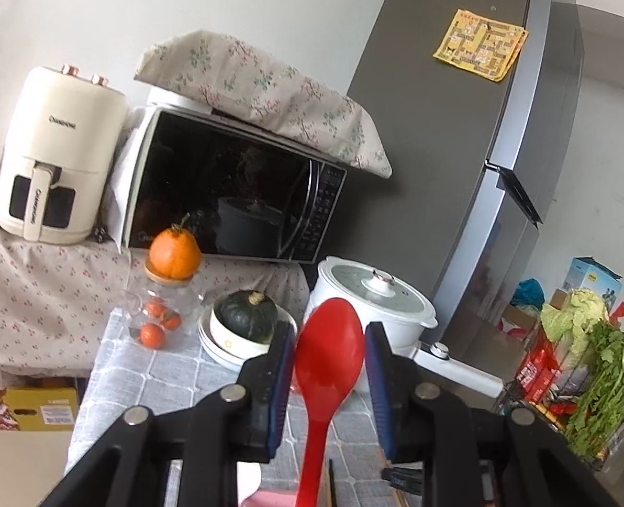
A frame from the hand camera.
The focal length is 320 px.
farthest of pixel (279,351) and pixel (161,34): Pixel (161,34).
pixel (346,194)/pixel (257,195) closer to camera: Pixel (257,195).
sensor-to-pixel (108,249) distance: 514 mm.
